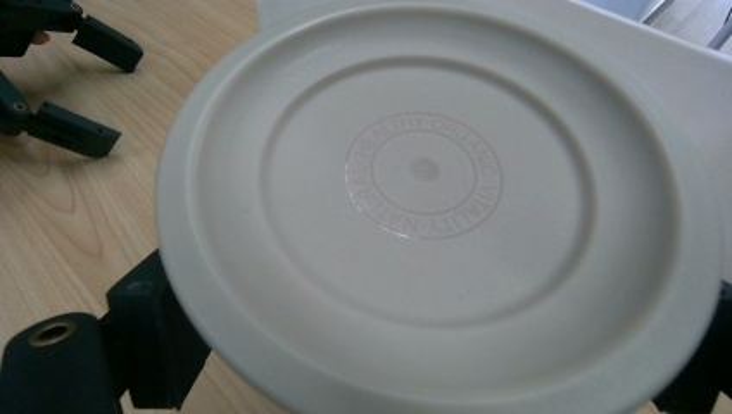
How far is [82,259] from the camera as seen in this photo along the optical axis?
0.641 feet

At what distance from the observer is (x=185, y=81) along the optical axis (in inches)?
11.50

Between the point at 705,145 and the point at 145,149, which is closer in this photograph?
the point at 705,145

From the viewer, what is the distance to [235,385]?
15.9 cm

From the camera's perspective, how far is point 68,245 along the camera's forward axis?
0.655ft

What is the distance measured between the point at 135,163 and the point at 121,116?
5.3 cm

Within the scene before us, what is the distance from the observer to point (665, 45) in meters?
0.18

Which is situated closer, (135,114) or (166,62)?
(135,114)

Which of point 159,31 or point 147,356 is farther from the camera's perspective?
point 159,31

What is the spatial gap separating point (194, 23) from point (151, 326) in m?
0.36

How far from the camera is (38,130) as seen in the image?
0.685 feet

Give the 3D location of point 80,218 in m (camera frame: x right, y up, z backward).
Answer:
(-0.162, -0.007, -0.211)

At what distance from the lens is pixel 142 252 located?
0.20 m

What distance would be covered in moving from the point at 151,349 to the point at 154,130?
0.769ft

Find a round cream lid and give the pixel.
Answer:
(432, 188)

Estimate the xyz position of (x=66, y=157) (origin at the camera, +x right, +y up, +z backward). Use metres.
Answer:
(-0.192, 0.031, -0.239)

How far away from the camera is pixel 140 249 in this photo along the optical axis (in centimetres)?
20.0

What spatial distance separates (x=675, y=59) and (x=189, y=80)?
0.31 m
